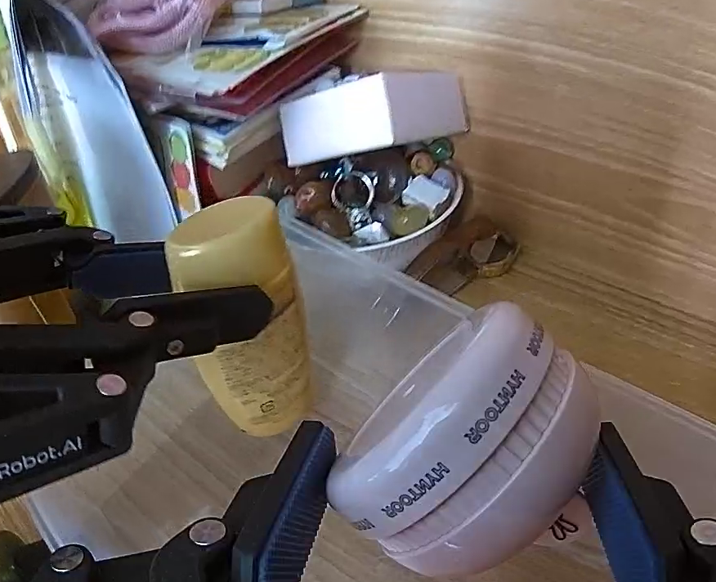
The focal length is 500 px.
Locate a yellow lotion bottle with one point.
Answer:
(261, 374)

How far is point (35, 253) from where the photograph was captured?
141 mm

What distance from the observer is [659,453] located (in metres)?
0.142

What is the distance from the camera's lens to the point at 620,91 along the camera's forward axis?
20.6cm

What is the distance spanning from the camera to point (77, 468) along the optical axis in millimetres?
92

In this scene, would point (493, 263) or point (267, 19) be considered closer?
point (267, 19)

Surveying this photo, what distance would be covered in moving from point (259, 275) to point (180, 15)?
6.62 inches

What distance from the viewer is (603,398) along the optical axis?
0.146 m

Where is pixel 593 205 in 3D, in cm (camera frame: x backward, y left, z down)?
(-25.3, -12.8, -4.8)

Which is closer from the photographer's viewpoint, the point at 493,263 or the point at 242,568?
the point at 242,568

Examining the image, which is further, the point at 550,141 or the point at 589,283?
the point at 589,283

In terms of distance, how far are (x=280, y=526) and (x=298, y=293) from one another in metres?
0.116

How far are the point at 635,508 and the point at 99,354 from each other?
11.8 cm

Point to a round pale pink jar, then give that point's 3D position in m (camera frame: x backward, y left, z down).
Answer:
(470, 445), at (-0.082, -0.019, 0.026)

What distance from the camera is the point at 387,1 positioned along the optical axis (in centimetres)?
25.5

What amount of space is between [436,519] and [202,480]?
0.170 m

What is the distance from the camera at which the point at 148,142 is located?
0.269 meters

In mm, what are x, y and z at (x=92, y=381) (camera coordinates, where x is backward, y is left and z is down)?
(-100, 60, 19)

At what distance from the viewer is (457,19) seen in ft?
0.777
